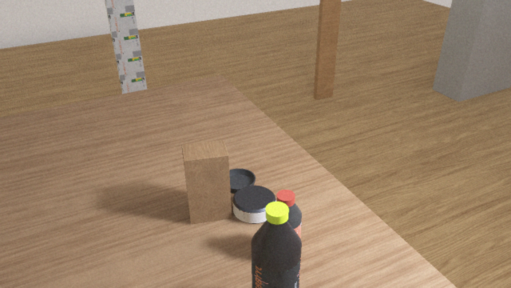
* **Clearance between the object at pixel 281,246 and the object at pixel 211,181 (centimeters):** 19 centimetres
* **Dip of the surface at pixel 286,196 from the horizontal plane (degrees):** 1 deg
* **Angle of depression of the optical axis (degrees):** 31 deg
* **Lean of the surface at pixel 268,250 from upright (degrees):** 29 deg
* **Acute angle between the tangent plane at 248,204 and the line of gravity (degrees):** 90 deg
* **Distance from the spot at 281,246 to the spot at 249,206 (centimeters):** 26 centimetres
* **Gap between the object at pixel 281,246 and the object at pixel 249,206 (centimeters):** 16 centimetres
